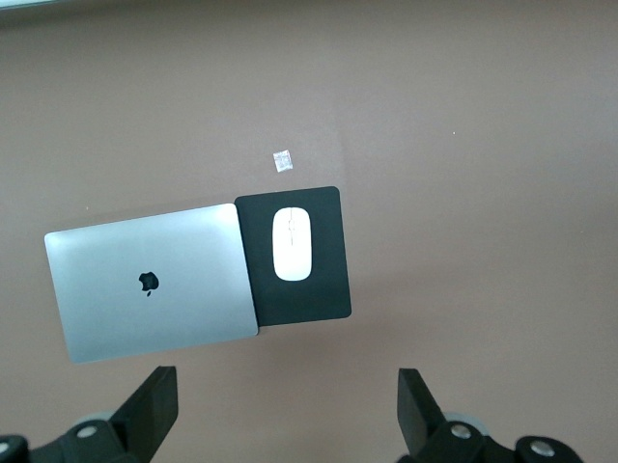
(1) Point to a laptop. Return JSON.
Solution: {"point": [151, 280]}
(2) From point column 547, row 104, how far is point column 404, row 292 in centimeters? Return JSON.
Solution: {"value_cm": 36}
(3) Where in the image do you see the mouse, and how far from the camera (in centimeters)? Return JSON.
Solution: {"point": [293, 244], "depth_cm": 58}
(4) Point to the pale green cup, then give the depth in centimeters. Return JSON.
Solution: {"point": null, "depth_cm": null}
